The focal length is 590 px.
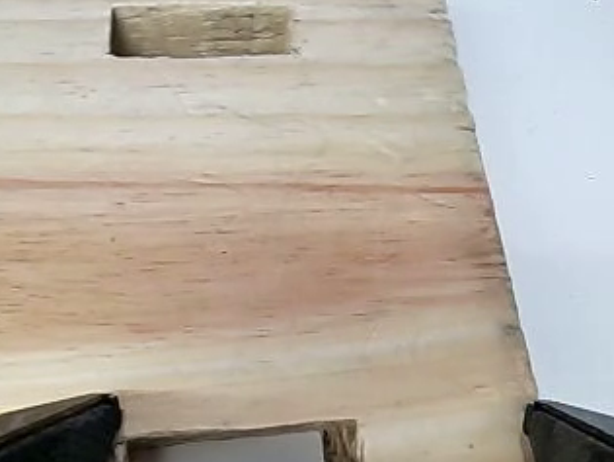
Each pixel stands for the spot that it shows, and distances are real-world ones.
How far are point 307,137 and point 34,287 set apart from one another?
0.185 feet

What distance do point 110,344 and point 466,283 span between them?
0.205ft

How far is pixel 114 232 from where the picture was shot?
0.110 m

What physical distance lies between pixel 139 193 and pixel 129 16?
0.047m

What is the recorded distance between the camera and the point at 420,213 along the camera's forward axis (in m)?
0.112

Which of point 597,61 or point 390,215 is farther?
point 597,61

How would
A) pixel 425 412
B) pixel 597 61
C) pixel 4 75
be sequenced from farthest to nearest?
pixel 597 61 → pixel 4 75 → pixel 425 412

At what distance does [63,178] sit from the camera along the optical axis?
11.5cm

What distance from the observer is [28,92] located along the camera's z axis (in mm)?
125

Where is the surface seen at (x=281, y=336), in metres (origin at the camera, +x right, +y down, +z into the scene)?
(-0.004, 0.018, 0.099)

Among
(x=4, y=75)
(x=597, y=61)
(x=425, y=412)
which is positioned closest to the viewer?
(x=425, y=412)

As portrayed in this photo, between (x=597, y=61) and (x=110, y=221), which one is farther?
(x=597, y=61)

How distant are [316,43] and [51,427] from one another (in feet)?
0.301

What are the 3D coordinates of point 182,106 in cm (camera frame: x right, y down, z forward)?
(-2.4, -2.3, 12.3)

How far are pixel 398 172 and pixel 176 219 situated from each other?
0.042 meters

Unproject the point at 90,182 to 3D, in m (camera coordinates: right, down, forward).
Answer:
(-0.039, -0.008, 0.115)

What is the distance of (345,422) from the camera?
91 millimetres

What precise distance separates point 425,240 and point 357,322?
21mm

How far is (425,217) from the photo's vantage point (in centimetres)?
11.2

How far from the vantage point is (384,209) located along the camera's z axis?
0.113 metres

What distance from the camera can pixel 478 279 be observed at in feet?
0.345

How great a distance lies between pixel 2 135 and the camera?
0.393ft

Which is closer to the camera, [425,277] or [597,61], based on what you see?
[425,277]
